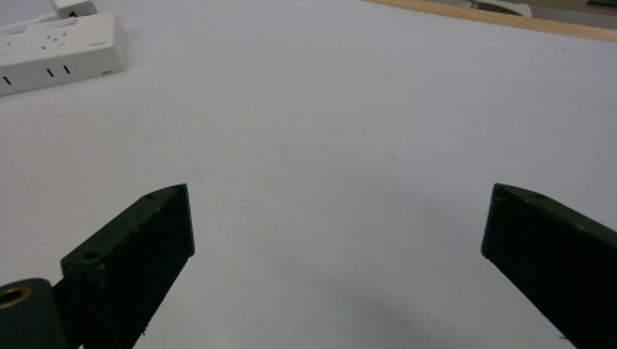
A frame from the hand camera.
The spot at pixel (277, 277) is how far from the spot at pixel (558, 95), in cm?
Answer:
23.7 cm
Which is the closer of the two, the strip at (58, 47) or the spot at pixel (277, 277)?
Answer:
the spot at pixel (277, 277)
Tell me the distance from the camera to the spot at pixel (315, 176). (in cm)
Answer:
18.1 cm
From the camera, how far is the spot at pixel (357, 330), in cm?
Answer:
12.4 cm
The spot at pixel (510, 169) nearer to the lens than the spot at pixel (558, 95)? Answer yes or no.
Answer:
yes
How far away from the viewer does the spot at pixel (243, 85) sit, in cm?
Answer:
25.3 cm
How far from the camera would you say the spot at pixel (405, 192) is, in cm?
Answer:
17.1 cm
